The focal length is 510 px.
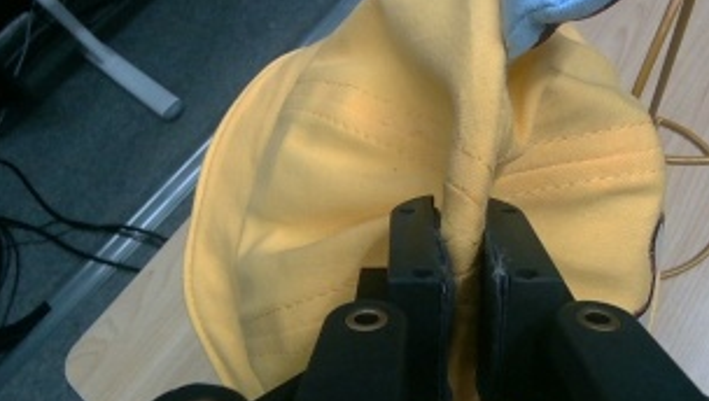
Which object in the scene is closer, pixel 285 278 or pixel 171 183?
pixel 285 278

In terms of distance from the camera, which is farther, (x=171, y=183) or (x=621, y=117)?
(x=171, y=183)

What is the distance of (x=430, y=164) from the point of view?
0.137 meters

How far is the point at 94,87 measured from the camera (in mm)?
1586

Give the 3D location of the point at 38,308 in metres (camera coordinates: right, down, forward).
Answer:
(-0.742, 0.259, 1.261)

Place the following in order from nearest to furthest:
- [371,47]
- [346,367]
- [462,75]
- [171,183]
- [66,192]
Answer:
1. [346,367]
2. [462,75]
3. [371,47]
4. [171,183]
5. [66,192]

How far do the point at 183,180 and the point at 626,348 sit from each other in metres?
1.348

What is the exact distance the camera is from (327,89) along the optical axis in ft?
0.525

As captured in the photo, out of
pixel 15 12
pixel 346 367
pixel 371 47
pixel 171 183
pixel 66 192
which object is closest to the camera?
pixel 346 367

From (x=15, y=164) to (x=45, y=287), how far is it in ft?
1.449

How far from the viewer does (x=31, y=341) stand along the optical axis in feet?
4.082

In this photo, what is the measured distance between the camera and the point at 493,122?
0.313ft

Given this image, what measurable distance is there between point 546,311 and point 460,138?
3.7 centimetres

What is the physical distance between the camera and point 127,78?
1.509 m

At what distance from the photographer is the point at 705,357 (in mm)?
332

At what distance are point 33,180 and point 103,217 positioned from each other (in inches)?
11.55

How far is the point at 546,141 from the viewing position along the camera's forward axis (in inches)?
5.42

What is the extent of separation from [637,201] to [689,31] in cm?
44.4

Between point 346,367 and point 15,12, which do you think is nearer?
point 346,367

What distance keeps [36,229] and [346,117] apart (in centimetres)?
149.2

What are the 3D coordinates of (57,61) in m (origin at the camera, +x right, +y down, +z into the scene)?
(-0.918, -0.429, 1.691)

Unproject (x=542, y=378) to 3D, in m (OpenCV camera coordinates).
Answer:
(0.030, 0.028, 0.077)

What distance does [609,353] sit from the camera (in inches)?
2.42
